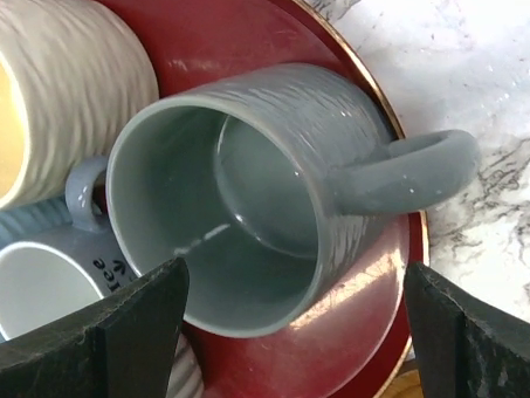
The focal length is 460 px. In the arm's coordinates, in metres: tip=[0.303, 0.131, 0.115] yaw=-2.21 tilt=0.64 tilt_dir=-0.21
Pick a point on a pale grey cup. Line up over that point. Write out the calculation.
Pale grey cup: pixel (266, 176)
Where the gripper would land: (359, 199)
Error right in the picture ≈ -0.037 m
Error up in the picture ≈ 0.018 m
Picture right, in the arm's axes = (cos(yaw), sin(yaw)) = (cos(-2.21), sin(-2.21)) = (-0.597, -0.803)
Picture up, in the arm's axes = (-sin(yaw), cos(yaw)) = (0.803, -0.597)
Move = error right × picture right + error up × picture up = -0.037 × (-0.597, -0.803) + 0.018 × (0.803, -0.597) = (0.037, 0.019) m
Target = tip + move = (0.303, 0.131) + (0.037, 0.019) = (0.340, 0.150) m
Length of the move = √(0.037² + 0.019²) = 0.042 m
Lined up already (within 0.02 m)? 0.042 ≥ 0.02, so no
